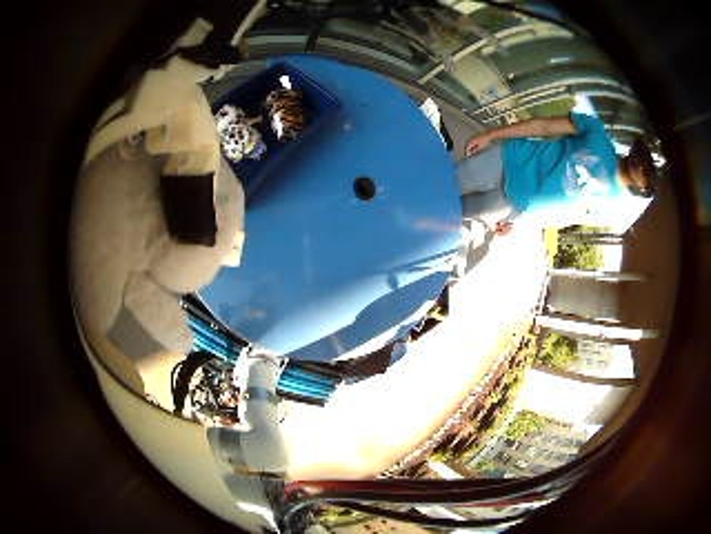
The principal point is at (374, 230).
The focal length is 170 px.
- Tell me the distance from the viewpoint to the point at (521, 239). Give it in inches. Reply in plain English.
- The estimated depth of the point at (521, 239) from the camera is 148.0 in.
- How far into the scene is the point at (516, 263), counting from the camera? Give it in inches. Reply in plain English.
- From where the picture was taken, the point at (516, 263) is about 145.3 in away.
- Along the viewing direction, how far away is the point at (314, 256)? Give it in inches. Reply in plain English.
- The camera is separated from the point at (314, 256) by 16.5 in.
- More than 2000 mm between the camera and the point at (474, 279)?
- yes
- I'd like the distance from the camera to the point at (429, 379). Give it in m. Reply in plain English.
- Seen from the camera, the point at (429, 379) lies at a depth of 2.022 m.
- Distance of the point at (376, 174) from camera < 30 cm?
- no
